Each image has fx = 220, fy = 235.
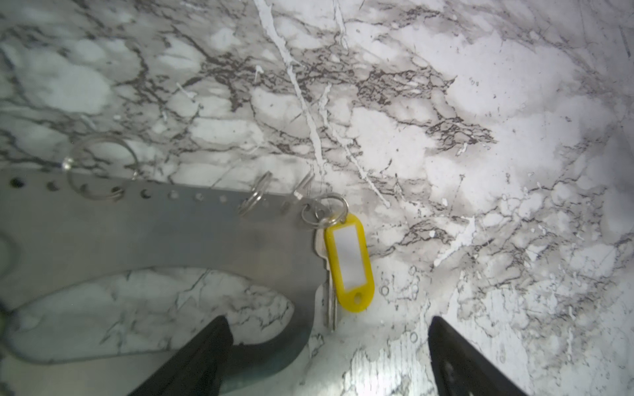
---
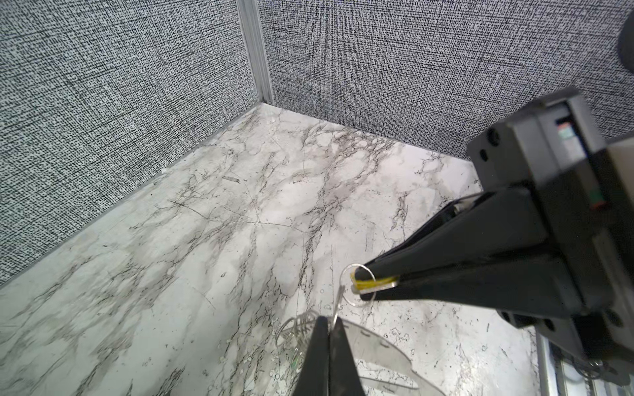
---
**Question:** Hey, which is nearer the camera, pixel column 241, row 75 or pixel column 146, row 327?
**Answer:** pixel column 146, row 327

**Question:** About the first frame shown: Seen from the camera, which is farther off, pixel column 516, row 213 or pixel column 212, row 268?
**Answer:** pixel column 516, row 213

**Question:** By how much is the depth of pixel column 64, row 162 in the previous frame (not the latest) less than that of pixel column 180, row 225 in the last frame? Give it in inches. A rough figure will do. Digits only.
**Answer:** 12

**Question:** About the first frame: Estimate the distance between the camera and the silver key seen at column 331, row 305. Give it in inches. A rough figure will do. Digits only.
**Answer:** 5

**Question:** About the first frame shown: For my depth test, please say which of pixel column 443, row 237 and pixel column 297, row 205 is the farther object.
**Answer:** pixel column 443, row 237

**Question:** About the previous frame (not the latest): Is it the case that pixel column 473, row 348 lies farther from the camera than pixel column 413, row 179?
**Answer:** Nope

